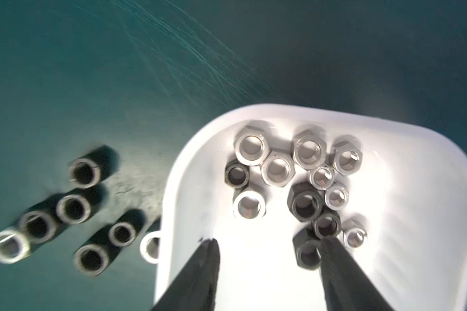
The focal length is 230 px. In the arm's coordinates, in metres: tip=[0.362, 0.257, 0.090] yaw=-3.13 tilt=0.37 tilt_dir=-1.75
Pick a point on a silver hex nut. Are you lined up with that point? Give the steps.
Silver hex nut: pixel (277, 170)
Going straight down, the gripper lands at: (258, 199)
Error right in the picture ≈ 0.014 m
Error up in the picture ≈ 0.018 m
Picture right, in the arm's axes = (cos(yaw), sin(yaw)) = (cos(-3.13), sin(-3.13)) = (-1.000, -0.012)
Picture up, in the arm's axes = (-sin(yaw), cos(yaw)) = (0.012, -1.000)
Move = error right × picture right + error up × picture up = 0.014 × (-1.000, -0.012) + 0.018 × (0.012, -1.000) = (-0.014, -0.018) m
Goal = tip + move = (0.362, 0.257) + (-0.014, -0.018) = (0.348, 0.239) m
Distance to move = √((-0.014)² + (-0.018)²) = 0.023 m
Lined up (within 0.02 m)? 0.023 ≥ 0.02, so no
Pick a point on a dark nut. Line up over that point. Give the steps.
Dark nut: pixel (237, 172)
Going straight down, the gripper lands at: (258, 199)
Error right in the picture ≈ -0.015 m
Error up in the picture ≈ 0.017 m
Picture right, in the arm's axes = (cos(yaw), sin(yaw)) = (cos(-3.13), sin(-3.13)) = (-1.000, -0.012)
Picture up, in the arm's axes = (-sin(yaw), cos(yaw)) = (0.012, -1.000)
Move = error right × picture right + error up × picture up = -0.015 × (-1.000, -0.012) + 0.017 × (0.012, -1.000) = (0.015, -0.017) m
Goal = tip + move = (0.362, 0.257) + (0.015, -0.017) = (0.377, 0.240) m
Distance to move = √(0.015² + (-0.017)²) = 0.023 m
Already lined up (within 0.02 m)? 0.023 ≥ 0.02, so no
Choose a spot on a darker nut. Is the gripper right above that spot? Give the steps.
Darker nut: pixel (306, 204)
Going straight down, the gripper lands at: (258, 199)
Error right in the picture ≈ 0.037 m
Error up in the picture ≈ -0.007 m
Picture right, in the arm's axes = (cos(yaw), sin(yaw)) = (cos(-3.13), sin(-3.13)) = (-1.000, -0.012)
Picture up, in the arm's axes = (-sin(yaw), cos(yaw)) = (0.012, -1.000)
Move = error right × picture right + error up × picture up = 0.037 × (-1.000, -0.012) + (-0.007) × (0.012, -1.000) = (-0.037, 0.007) m
Goal = tip + move = (0.362, 0.257) + (-0.037, 0.007) = (0.325, 0.264) m
Distance to move = √((-0.037)² + 0.007²) = 0.038 m
Lined up (within 0.02 m)? 0.038 ≥ 0.02, so no
